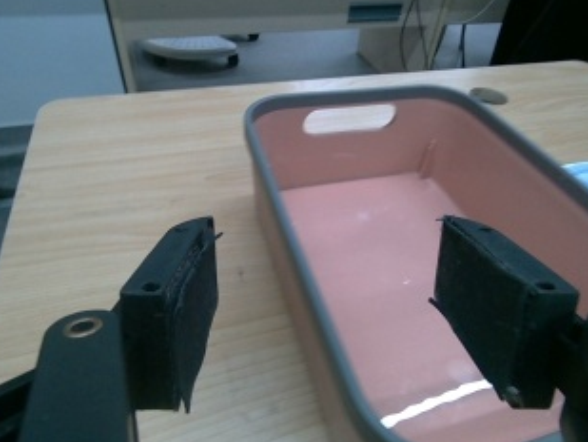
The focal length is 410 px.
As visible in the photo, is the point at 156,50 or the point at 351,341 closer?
the point at 351,341

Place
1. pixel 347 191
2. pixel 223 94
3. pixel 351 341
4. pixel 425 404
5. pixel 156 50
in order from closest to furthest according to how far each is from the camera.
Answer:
pixel 425 404 < pixel 351 341 < pixel 347 191 < pixel 223 94 < pixel 156 50

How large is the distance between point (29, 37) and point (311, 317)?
1.362 metres

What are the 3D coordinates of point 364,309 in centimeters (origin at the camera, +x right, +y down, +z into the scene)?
(4.8, 6.1, 28.4)

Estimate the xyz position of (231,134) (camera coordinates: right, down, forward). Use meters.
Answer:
(-0.067, -0.092, 0.438)

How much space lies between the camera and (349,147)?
1.190ft

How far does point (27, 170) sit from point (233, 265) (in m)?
0.223

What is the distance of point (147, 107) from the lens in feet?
1.535

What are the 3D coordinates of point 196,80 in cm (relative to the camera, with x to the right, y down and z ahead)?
(-42.0, -60.4, 177.7)

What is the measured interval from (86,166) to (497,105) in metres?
0.487

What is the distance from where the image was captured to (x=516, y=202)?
304mm

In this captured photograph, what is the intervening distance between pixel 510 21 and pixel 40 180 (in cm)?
152.5

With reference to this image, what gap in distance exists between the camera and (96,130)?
1.397 feet

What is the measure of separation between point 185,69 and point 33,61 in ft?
2.415

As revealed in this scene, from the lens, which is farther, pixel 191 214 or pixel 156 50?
pixel 156 50

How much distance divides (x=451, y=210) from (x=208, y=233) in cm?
31.4

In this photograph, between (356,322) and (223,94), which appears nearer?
(356,322)

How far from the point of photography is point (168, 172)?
38.3 centimetres

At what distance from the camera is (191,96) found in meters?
0.493

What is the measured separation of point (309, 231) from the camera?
33.5 centimetres

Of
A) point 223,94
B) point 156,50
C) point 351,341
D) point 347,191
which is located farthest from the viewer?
point 156,50

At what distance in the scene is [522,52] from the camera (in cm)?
139.9

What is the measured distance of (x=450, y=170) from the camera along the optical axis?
36.9 cm
